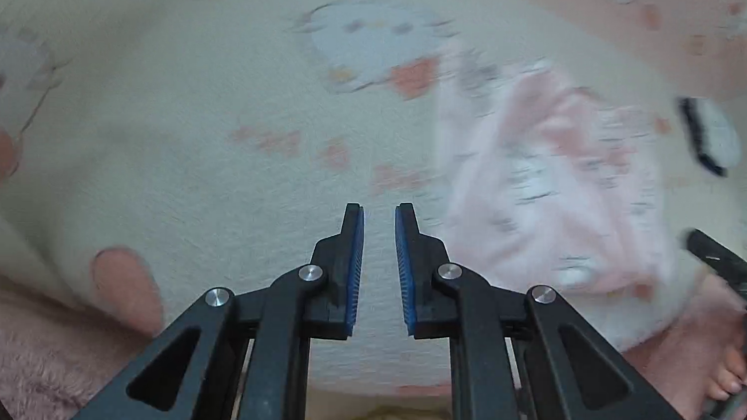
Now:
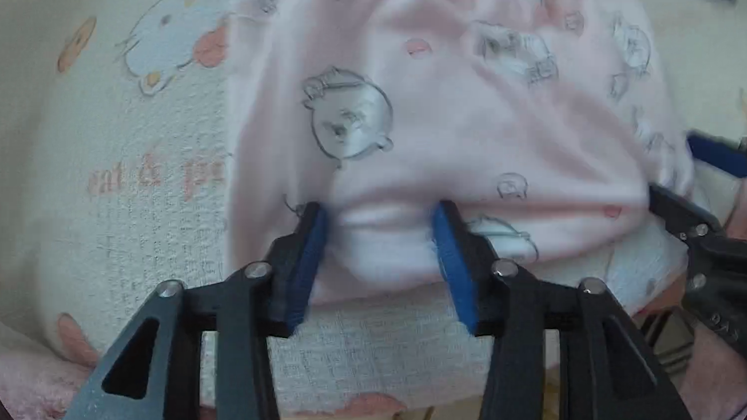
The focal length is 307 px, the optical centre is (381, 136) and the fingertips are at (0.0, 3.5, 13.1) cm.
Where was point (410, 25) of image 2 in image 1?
[558, 139]
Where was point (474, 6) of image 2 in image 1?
[586, 141]
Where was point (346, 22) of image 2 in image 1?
[525, 120]
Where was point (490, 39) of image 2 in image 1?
[590, 162]
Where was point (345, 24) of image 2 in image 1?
[524, 122]
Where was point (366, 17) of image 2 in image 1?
[536, 123]
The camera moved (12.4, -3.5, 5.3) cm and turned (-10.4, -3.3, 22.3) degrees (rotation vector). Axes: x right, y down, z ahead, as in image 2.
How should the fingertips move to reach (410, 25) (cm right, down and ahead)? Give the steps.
In image 1: (558, 139)
Lens distortion: too large to triangulate
Estimated depth ≈ 14.1 cm
Right of the camera ≈ 1.4 cm
Down from the camera ≈ -5.4 cm
From the fingertips = (right, down, depth) − fingertips = (1.4, -5.4, 14.1) − (0.0, 3.5, 13.1) = (1.4, -8.9, 1.0) cm
Would the fingertips close on that exact spot? no
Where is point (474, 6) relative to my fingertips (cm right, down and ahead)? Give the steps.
In image 1: (586, 141)
Lens distortion: too large to triangulate
Estimated depth ≈ 15.4 cm
Right of the camera ≈ 5.1 cm
Down from the camera ≈ -7.2 cm
From the fingertips = (right, down, depth) − fingertips = (5.1, -7.2, 15.4) − (0.0, 3.5, 13.1) = (5.1, -10.7, 2.3) cm
Would the fingertips close on that exact spot? no
